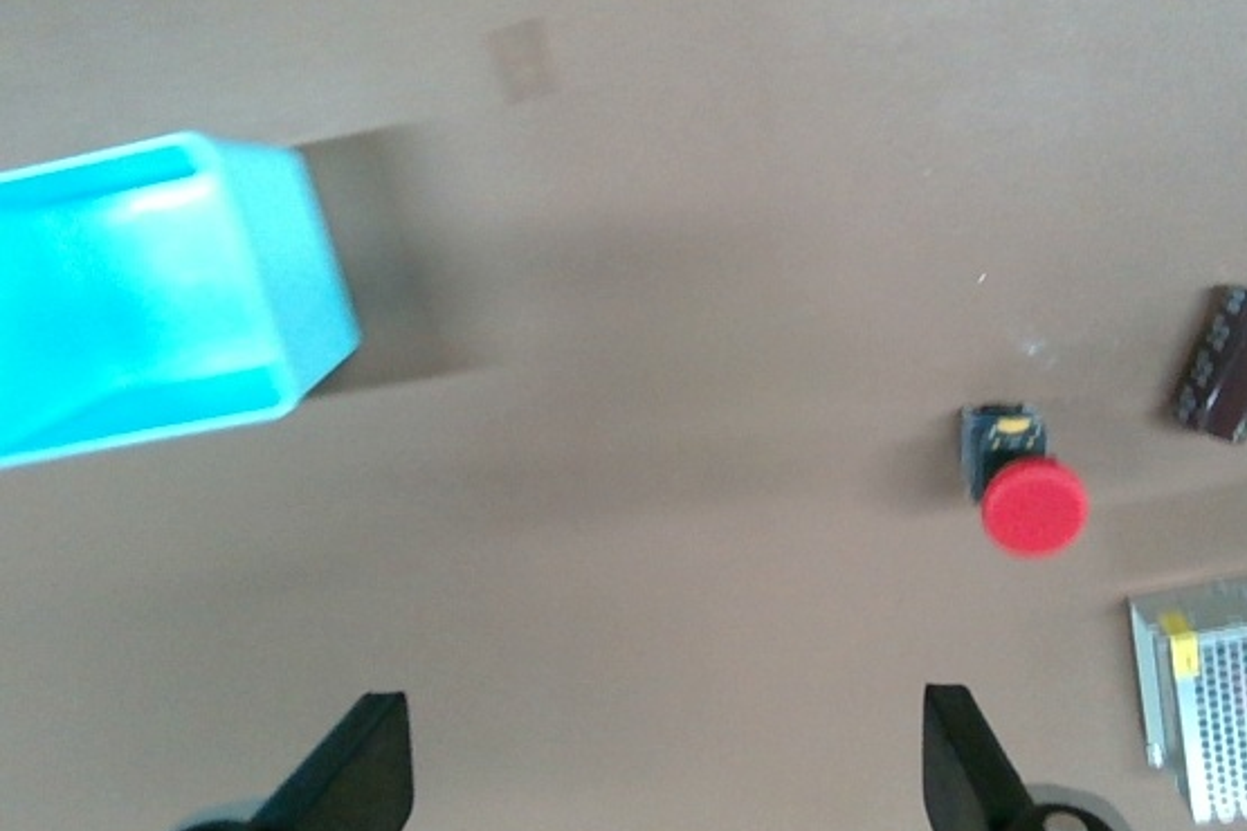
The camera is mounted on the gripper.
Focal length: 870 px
Seen through the back of a slide of this image, which side holds the red button located at (1036, 499), right or left?
=> Left
To get the red button located at (1036, 499) out of the picture by the shortest sideways route, do I slide it left or right?
=> Right
